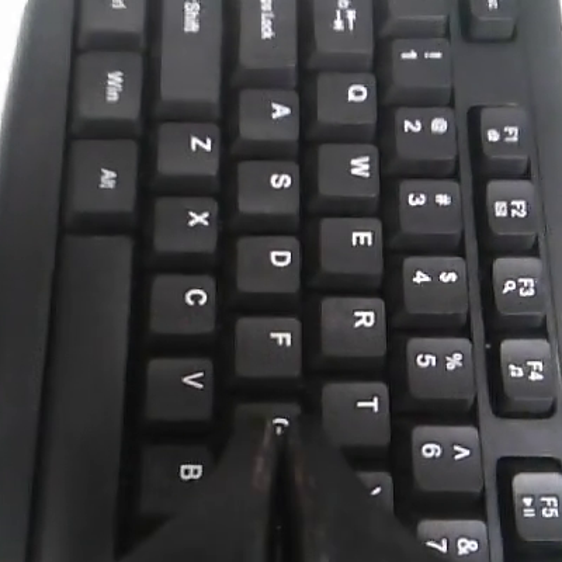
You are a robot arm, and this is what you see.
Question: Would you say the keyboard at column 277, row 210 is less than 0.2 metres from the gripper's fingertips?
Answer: Yes.

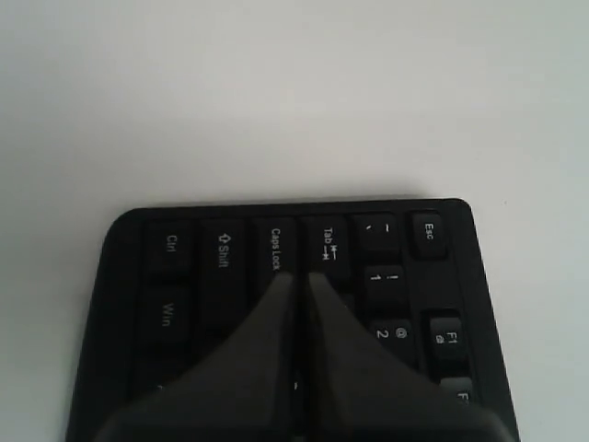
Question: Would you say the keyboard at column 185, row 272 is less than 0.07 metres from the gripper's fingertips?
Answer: Yes.

